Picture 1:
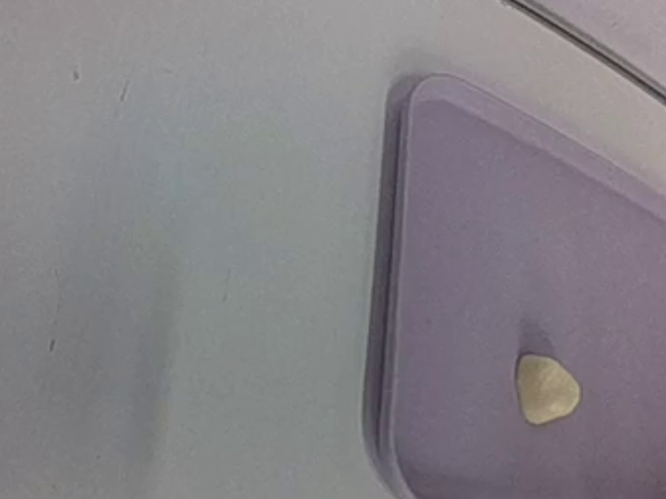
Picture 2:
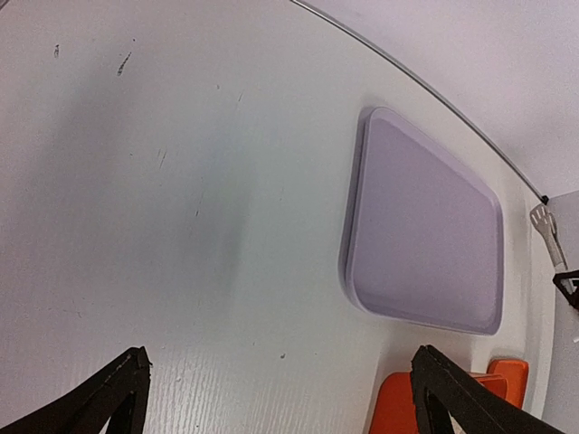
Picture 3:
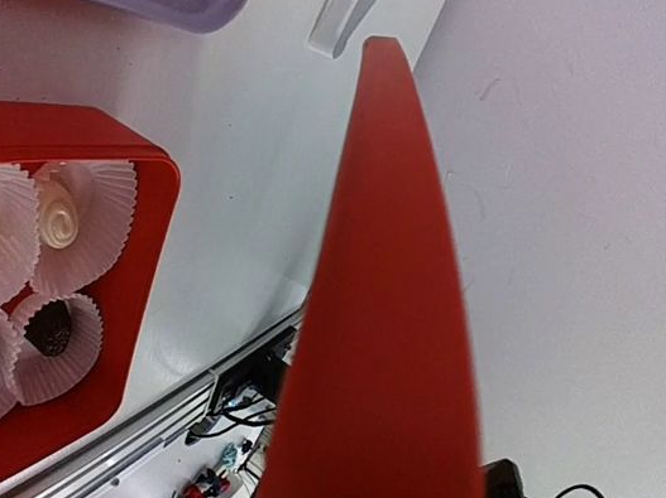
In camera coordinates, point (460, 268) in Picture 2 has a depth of 33.5 cm.
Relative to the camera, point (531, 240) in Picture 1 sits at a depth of 34.7 cm.
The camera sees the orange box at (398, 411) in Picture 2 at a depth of 21.6 cm.
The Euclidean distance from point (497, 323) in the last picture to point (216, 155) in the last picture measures 52.7 cm.
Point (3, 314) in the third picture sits 16.5 cm from the camera.
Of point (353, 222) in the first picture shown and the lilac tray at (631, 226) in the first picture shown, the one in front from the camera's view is point (353, 222) in the first picture shown.
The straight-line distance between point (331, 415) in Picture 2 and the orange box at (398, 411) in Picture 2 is 6.0 cm.
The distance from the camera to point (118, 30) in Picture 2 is 20.9 cm.
